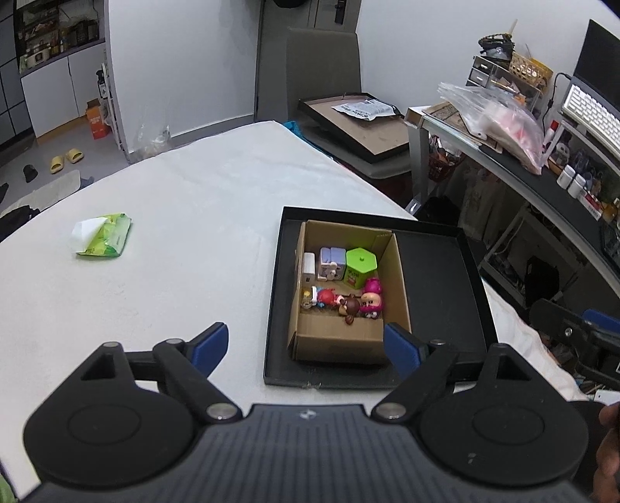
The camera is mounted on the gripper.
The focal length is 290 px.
farther of the spot at pixel column 75, row 135 and the spot at pixel column 220, row 173 ... The spot at pixel column 75, row 135
estimated 3D distance, the spot at pixel column 410, row 62 to the spot at pixel column 416, row 291 ... 35.5in
the spot at pixel column 510, row 220 camera depth ... 29.6in
Euclidean distance the spot at pixel column 172, row 86 to the spot at pixel column 448, row 221 ... 61.1in
farther from viewpoint the spot at pixel column 448, row 221 vs the spot at pixel column 172, row 86 ... The spot at pixel column 172, row 86
